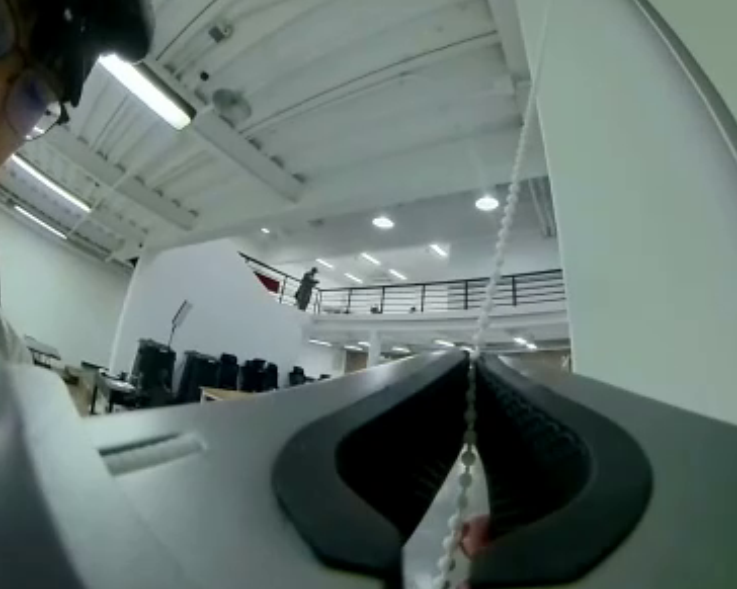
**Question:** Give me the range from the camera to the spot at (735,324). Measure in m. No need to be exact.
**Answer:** The spot at (735,324) sits about 0.12 m away.

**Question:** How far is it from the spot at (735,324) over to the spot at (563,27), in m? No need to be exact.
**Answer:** My estimate is 0.46 m.

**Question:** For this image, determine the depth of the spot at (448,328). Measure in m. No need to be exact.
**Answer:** It's roughly 5.95 m from the lens.

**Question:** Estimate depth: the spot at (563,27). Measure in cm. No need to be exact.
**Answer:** Estimated at 27 cm.

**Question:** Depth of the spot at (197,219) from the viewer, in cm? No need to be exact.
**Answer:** 338 cm, roughly.

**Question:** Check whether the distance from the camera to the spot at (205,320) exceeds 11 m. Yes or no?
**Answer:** No.

